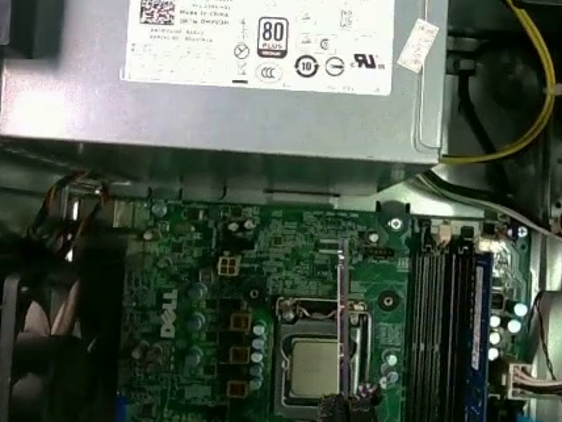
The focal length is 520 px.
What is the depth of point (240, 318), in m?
0.286
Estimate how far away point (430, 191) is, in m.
0.306
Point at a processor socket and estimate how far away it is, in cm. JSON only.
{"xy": [309, 366], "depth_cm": 28.4}
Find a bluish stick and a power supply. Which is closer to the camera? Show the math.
Bluish stick: at (479, 313), depth ≈ 27.1 cm
Power supply: at (225, 36), depth ≈ 15.2 cm
Compare the depths: 15.2 < 27.1
Answer: power supply
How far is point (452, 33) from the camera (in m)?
0.306
